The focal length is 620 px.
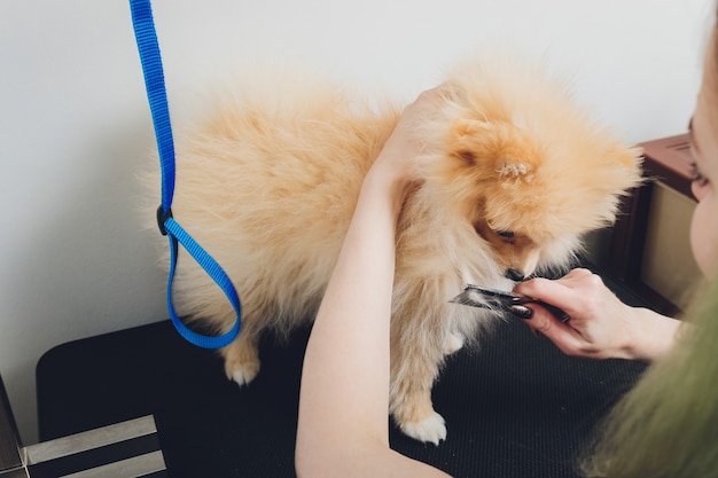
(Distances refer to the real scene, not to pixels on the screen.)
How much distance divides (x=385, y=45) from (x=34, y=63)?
55 centimetres

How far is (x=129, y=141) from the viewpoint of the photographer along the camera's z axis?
0.99 meters

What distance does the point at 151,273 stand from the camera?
3.67 feet

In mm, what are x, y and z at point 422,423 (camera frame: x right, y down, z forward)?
(91, 265, 886)

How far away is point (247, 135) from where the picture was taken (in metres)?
0.85

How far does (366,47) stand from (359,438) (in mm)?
701

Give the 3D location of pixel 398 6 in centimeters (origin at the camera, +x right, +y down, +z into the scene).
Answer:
(7, -39, 104)

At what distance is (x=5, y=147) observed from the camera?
92 centimetres

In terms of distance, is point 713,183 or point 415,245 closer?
point 713,183

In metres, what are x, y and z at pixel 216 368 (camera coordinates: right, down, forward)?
(-0.24, 0.22, 1.04)

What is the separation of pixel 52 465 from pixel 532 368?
27.9 inches

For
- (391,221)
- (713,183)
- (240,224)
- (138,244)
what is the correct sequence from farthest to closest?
(138,244), (240,224), (391,221), (713,183)

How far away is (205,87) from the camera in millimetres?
910

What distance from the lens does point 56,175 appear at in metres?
0.97

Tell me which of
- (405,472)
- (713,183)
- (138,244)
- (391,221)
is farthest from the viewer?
(138,244)

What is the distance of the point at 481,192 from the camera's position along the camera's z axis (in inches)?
27.5

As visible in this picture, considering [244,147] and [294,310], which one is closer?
[244,147]

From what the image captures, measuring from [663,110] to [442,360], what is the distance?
2.62 feet

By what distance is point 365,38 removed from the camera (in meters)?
1.05

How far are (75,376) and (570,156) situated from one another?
827mm

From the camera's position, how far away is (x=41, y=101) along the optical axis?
91 cm

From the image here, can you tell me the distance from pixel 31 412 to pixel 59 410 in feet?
0.82

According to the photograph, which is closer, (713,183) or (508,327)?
(713,183)
